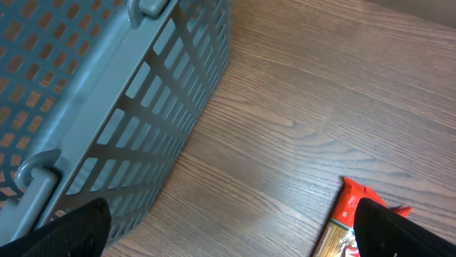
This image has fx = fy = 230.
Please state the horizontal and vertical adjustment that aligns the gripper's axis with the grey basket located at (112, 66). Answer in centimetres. It's 5.9 cm left and 4.9 cm up.
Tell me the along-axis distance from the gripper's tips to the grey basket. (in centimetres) That'd be 4.9 cm.
